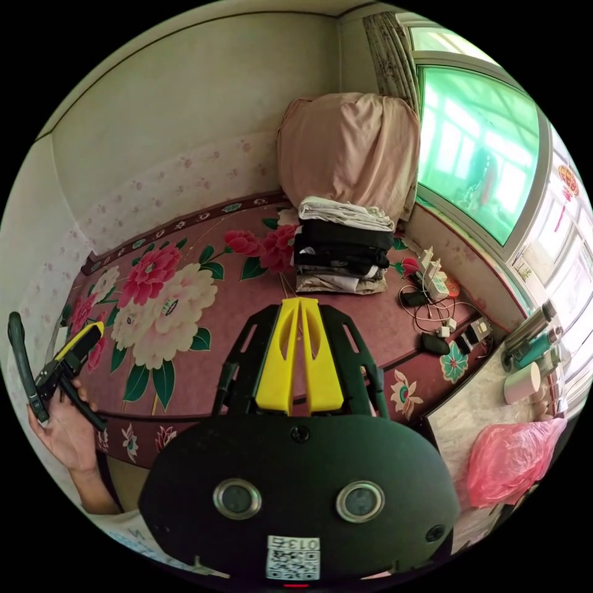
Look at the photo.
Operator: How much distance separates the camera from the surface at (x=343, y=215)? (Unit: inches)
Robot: 25.1 inches.
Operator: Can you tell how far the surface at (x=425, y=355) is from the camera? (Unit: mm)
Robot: Roughly 666 millimeters from the viewpoint.
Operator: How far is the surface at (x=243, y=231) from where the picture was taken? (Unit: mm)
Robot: I'd estimate 1305 millimeters.
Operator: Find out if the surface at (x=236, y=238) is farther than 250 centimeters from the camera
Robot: no
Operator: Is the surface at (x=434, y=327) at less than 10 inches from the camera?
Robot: no
